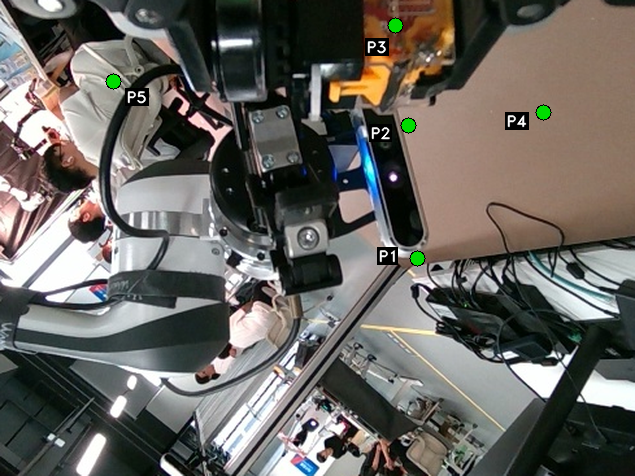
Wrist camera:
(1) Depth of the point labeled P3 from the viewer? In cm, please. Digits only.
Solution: 13.4
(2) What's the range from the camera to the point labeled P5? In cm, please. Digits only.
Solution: 227.6
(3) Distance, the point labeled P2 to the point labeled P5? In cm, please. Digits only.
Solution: 187.8
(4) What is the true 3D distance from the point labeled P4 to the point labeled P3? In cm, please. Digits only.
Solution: 56.6
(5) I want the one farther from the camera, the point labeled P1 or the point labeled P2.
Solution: point labeled P1
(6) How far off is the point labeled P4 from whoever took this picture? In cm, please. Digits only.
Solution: 63.0
